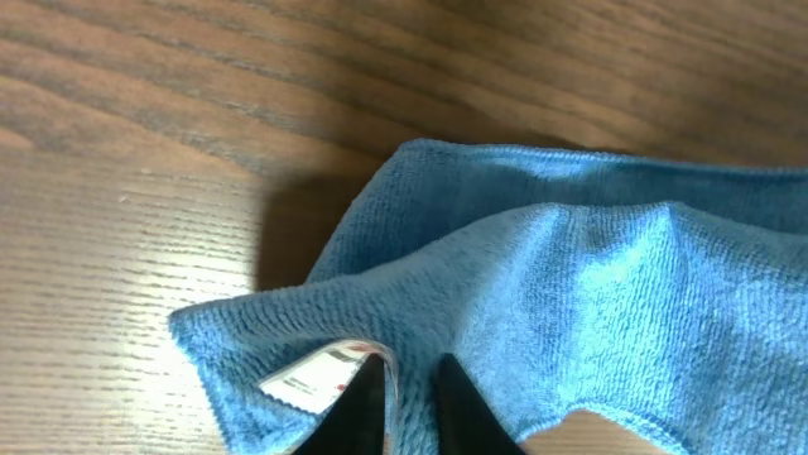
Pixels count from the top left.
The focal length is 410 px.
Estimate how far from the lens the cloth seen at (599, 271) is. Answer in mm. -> 164 millimetres.
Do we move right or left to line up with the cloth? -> Right.
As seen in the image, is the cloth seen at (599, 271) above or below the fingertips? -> Above.
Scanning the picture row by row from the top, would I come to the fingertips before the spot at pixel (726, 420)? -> Yes.
